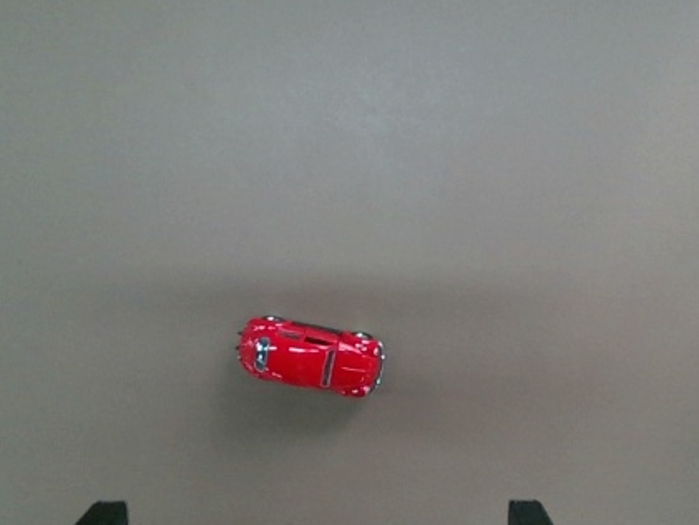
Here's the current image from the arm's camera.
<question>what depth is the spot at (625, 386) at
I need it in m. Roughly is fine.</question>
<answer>0.45</answer>
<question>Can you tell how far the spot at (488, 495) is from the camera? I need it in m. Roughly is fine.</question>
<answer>0.47</answer>
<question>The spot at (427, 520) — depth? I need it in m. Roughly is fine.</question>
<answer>0.47</answer>
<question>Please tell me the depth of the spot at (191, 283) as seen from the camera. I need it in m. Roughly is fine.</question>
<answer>0.44</answer>
